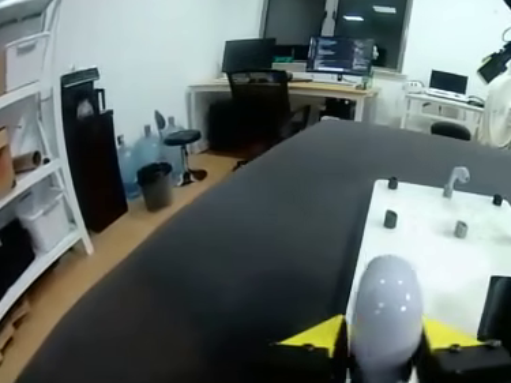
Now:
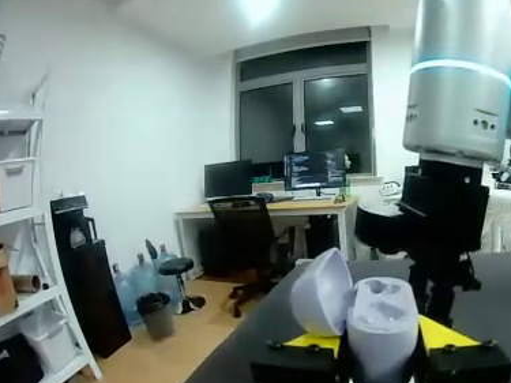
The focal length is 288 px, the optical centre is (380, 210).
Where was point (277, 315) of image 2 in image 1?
[302, 151]
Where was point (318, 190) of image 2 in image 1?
[340, 75]
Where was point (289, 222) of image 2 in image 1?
[305, 101]
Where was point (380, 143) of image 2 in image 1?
[411, 44]
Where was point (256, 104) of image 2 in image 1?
out of view
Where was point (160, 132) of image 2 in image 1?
[184, 7]
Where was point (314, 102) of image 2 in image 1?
out of view
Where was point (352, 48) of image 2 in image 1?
out of view
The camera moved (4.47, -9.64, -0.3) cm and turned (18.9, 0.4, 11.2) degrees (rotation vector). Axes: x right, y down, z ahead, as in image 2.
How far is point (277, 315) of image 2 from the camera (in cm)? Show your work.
In image 1: (302, 151)
Lens distortion: too large to triangulate
Estimated depth: about 42.2 cm
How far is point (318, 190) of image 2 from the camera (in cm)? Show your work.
In image 1: (340, 75)
Lens distortion: too large to triangulate
Estimated depth: about 244.8 cm
